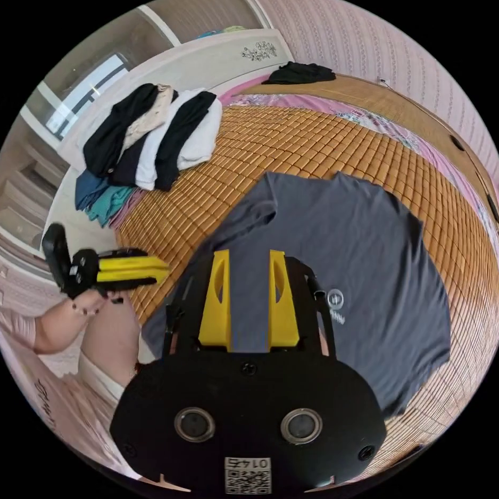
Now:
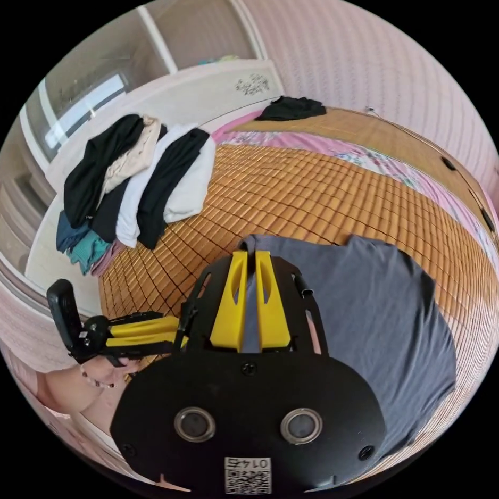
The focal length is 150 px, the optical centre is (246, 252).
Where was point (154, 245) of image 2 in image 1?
[168, 188]
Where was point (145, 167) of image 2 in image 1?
[162, 123]
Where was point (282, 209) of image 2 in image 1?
[280, 153]
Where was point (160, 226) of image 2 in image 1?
[174, 173]
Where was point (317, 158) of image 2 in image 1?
[316, 115]
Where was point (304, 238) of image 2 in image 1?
[297, 174]
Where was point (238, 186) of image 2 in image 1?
[242, 139]
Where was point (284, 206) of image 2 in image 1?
[282, 151]
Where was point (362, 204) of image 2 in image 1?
[354, 152]
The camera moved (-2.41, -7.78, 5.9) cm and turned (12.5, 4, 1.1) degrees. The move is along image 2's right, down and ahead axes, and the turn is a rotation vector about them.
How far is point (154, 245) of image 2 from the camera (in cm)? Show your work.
Same point in image 1: (168, 188)
Lens distortion: too large to triangulate
Estimated depth ~ 34.1 cm
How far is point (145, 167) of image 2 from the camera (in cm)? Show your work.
Same point in image 1: (162, 123)
Lens distortion: too large to triangulate
Estimated depth ~ 24.9 cm
